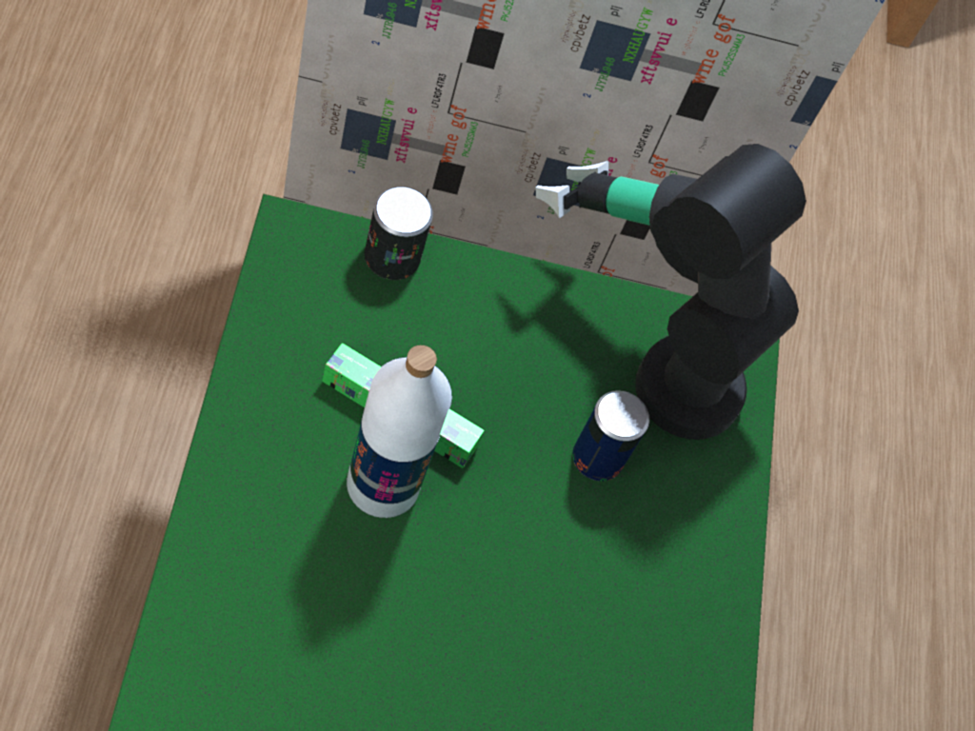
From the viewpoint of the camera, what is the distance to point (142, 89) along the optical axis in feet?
9.27

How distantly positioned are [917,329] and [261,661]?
1.63 m

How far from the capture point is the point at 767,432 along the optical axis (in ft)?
6.50

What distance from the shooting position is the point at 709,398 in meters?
1.92

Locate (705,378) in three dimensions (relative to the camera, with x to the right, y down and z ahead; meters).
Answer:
(0.260, 0.015, 1.837)

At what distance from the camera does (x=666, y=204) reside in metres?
1.76

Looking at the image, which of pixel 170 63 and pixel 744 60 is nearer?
pixel 744 60

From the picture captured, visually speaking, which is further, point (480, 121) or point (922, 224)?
point (922, 224)

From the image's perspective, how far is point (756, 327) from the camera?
1.78 meters

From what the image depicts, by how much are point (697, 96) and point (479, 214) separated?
0.47 m

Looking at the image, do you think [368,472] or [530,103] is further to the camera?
[530,103]

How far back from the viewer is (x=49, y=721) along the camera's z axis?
7.376 ft

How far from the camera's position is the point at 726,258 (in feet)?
5.50

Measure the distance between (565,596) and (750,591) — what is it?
0.763 feet

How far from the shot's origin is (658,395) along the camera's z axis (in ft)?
6.35

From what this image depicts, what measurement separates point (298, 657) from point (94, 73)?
148.8 cm

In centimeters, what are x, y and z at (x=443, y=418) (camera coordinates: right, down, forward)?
(-4.7, 5.6, 163.9)
